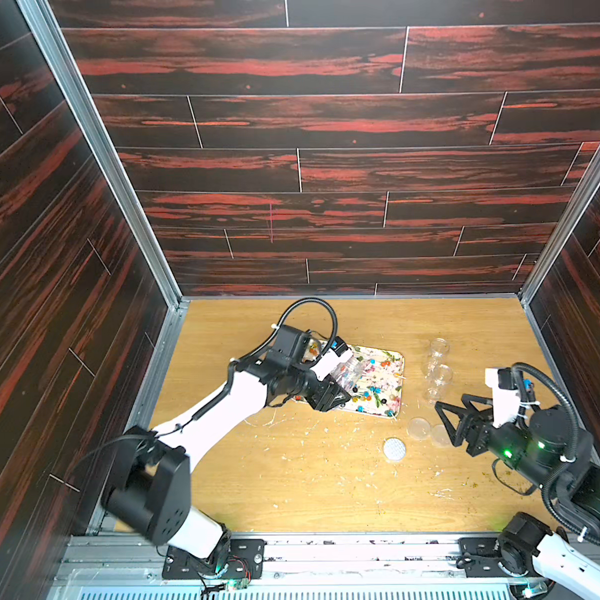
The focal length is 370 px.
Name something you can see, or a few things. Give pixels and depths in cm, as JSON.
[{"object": "clear plastic jar lid", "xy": [418, 428], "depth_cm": 93.4}, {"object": "metal front rail frame", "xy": [301, 566], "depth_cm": 75.0}]
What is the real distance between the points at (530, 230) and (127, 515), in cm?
114.7
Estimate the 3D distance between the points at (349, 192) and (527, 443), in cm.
71.5
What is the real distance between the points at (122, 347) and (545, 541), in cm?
103.4
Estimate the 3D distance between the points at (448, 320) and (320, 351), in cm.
59.0
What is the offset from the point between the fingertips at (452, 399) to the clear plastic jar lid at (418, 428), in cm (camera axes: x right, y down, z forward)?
0.0, 12.1, 26.7
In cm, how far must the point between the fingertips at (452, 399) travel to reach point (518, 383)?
15.7
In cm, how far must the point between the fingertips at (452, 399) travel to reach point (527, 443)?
18.0
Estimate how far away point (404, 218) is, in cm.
101.3
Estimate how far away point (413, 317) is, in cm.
116.8
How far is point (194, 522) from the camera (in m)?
0.560
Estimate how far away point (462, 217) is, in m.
1.007
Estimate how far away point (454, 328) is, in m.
1.138
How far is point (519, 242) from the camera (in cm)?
108.8
